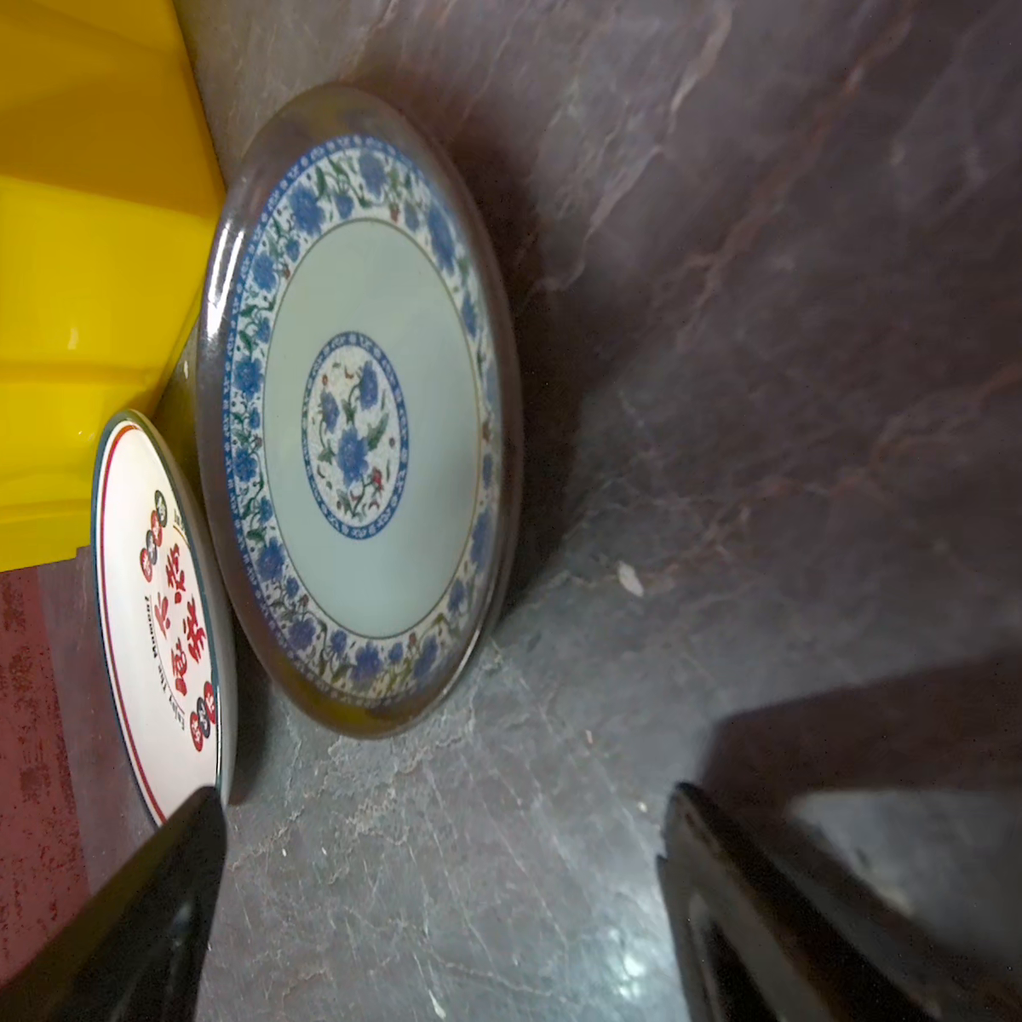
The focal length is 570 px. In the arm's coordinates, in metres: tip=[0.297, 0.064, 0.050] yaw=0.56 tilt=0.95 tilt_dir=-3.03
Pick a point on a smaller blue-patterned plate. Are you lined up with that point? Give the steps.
Smaller blue-patterned plate: pixel (361, 425)
Spot straight below the gripper: (571, 746)
Gap right in the image ≈ -0.067 m
Gap up in the image ≈ 0.062 m
Image right, in the arm's axes = (cos(yaw), sin(yaw)) = (cos(0.56), sin(0.56)) = (0.847, 0.531)
Image up, in the arm's axes = (-sin(yaw), cos(yaw)) = (-0.531, 0.847)
Move = gap right × image right + gap up × image up = -0.067 × (0.847, 0.531) + 0.062 × (-0.531, 0.847) = (-0.090, 0.017) m
Target = tip + move = (0.297, 0.064) + (-0.090, 0.017) = (0.207, 0.081) m
Length of the move = √((-0.090)² + 0.017²) = 0.092 m
Lined up (within 0.02 m)? 0.092 ≥ 0.02, so no
